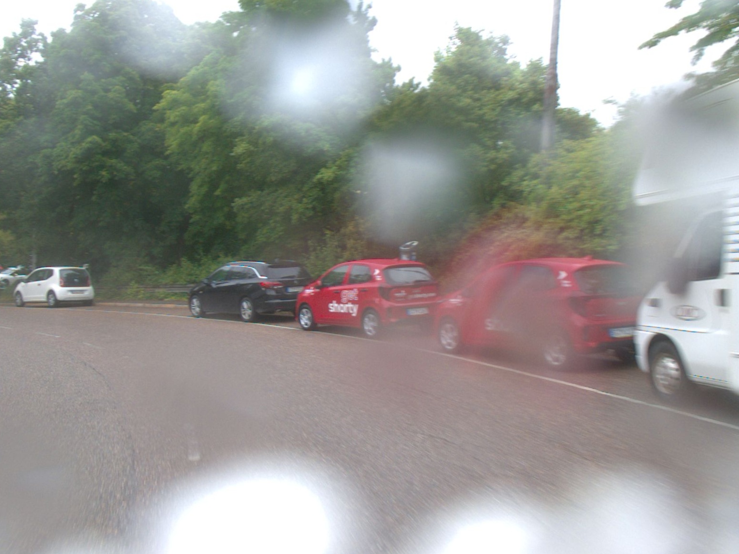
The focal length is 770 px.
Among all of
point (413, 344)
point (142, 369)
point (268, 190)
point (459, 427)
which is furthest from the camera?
point (268, 190)

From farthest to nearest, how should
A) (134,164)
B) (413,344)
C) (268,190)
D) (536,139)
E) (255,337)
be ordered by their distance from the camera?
(134,164)
(268,190)
(536,139)
(255,337)
(413,344)

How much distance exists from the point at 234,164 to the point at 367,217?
6.76 m

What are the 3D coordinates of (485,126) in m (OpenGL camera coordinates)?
(2.88, 3.58, -19.21)

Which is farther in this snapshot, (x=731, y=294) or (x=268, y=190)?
(x=268, y=190)

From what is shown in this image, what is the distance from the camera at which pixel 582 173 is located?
51.5ft

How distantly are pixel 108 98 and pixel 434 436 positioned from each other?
87.5 feet

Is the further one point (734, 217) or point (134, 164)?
point (134, 164)

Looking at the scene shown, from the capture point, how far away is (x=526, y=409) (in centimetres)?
802

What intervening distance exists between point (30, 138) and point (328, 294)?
79.8 feet

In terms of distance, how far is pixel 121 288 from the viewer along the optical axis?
104 ft

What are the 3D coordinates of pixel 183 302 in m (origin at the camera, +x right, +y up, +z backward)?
(-6.45, -0.83, -26.34)

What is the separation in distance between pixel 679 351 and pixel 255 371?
18.7ft

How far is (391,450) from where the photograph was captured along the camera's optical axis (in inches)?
252

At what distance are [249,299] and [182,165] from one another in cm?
1330

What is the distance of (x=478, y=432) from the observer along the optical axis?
7099 mm

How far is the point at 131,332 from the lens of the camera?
17440mm

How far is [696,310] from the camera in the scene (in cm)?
775

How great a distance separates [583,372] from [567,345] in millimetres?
397

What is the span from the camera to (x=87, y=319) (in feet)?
70.8

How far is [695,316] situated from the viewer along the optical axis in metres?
7.77

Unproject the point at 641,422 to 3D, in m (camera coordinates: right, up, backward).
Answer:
(2.55, -1.30, -7.29)

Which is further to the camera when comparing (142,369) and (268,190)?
(268,190)
